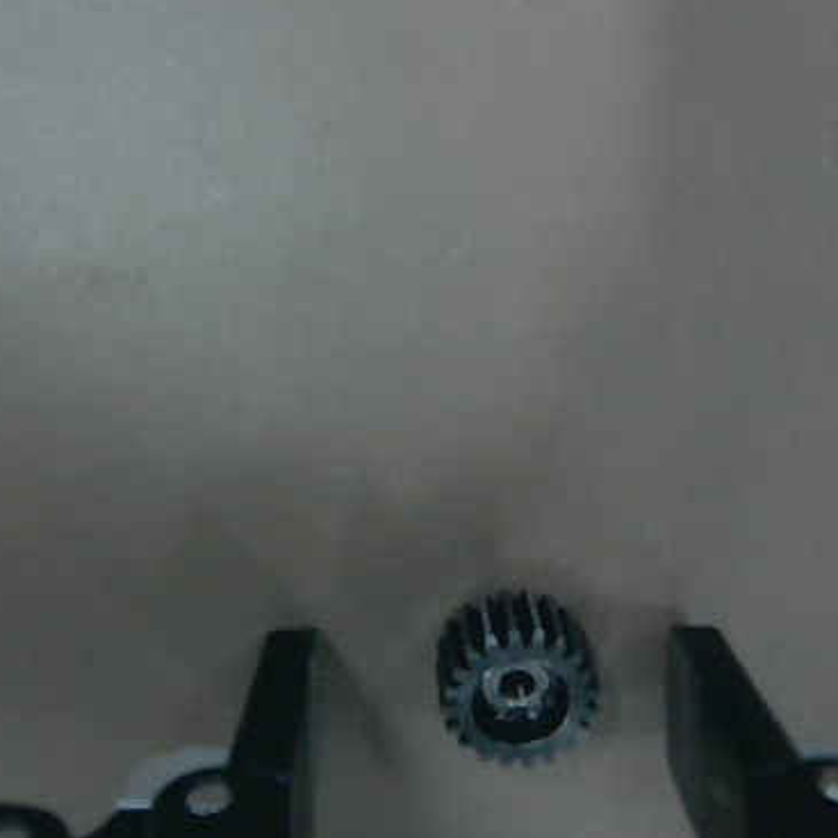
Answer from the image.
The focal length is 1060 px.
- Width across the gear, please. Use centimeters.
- About 2.1 cm across.
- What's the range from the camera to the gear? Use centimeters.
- 14.9 cm, roughly.
